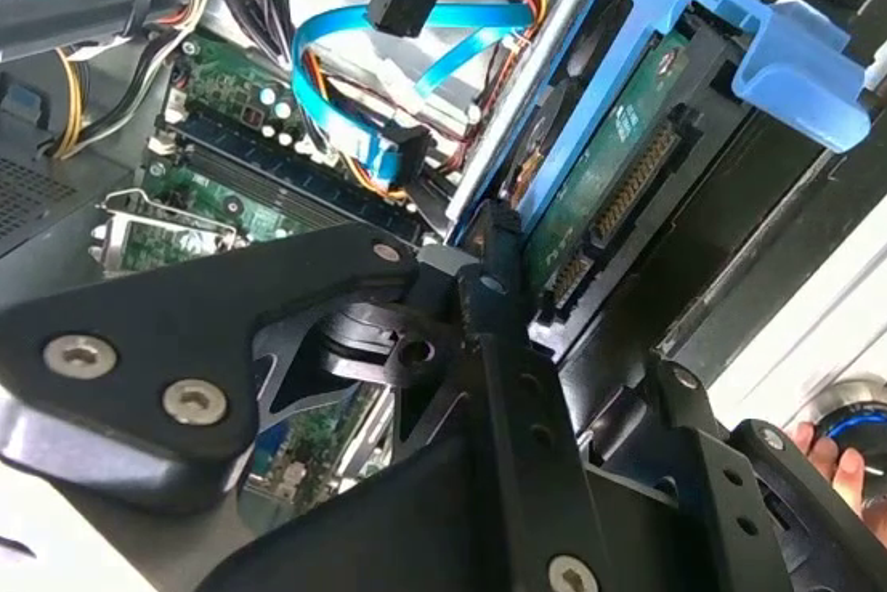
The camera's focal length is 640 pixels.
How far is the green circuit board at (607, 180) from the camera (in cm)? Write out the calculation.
Real size ≈ 5.5 cm
Opposite edges: (538, 289), (687, 57)
Size in the image = √((687 - 538)² + (289 - 57)²) = 276 px
Distance from the camera = focal length × real size / size in the image = 640 × 5.5 / 276 = 12.8 cm
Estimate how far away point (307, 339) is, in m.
0.104
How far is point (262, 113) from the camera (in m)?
0.324
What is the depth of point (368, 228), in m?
0.115
